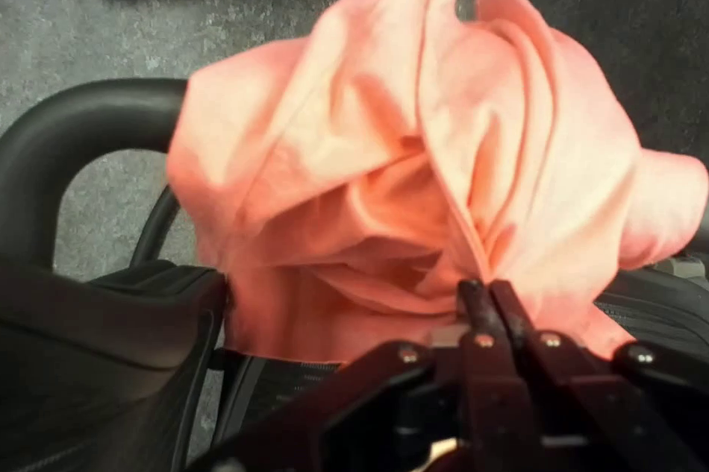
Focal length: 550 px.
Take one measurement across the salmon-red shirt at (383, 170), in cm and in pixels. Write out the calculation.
True span ≈ 18.9 cm
Edge pixels: (166, 174), (703, 165)
Span in the image = √((703 - 166)² + (174 - 165)²) = 537 px
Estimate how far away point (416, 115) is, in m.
0.161
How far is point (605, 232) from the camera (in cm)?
17.5
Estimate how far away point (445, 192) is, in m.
0.160
